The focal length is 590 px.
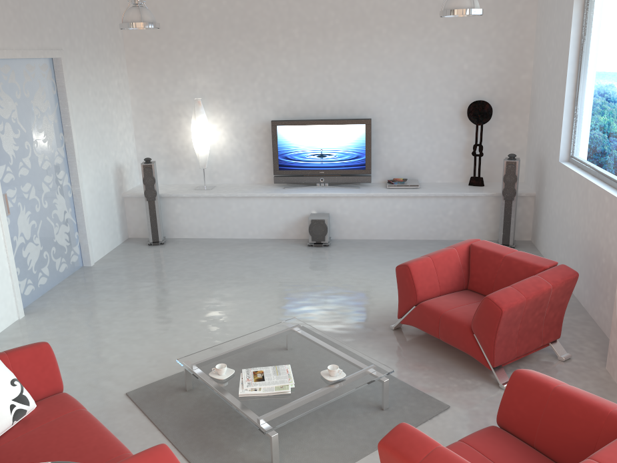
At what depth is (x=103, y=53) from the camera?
7.59 metres

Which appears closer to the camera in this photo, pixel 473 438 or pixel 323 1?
pixel 473 438

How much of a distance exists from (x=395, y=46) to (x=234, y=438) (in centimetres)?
570

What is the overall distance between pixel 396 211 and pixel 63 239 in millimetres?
4142

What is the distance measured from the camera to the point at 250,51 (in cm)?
804

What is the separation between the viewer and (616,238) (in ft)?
16.2

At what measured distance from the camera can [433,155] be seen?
8.17 meters

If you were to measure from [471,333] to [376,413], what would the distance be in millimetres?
1007

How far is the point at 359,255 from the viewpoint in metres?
7.36

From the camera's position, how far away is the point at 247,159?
8.49m

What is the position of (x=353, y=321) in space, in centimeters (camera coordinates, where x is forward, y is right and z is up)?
(557, 43, -84)

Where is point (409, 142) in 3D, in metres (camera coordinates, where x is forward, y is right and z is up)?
(8.15, 1.39, 1.23)

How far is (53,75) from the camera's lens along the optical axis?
660cm

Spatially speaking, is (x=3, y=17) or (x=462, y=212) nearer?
(x=3, y=17)

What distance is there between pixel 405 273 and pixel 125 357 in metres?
2.48

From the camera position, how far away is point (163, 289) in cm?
648

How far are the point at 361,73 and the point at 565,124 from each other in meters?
2.75

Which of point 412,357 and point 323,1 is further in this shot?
point 323,1

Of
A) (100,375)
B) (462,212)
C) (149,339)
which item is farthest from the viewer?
(462,212)

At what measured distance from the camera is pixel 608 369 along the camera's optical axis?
4572mm

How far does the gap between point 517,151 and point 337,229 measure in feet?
8.70

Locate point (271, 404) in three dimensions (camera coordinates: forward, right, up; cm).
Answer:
(376, -24, -110)

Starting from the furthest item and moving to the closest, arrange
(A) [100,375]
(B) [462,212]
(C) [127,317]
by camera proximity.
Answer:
(B) [462,212] > (C) [127,317] > (A) [100,375]
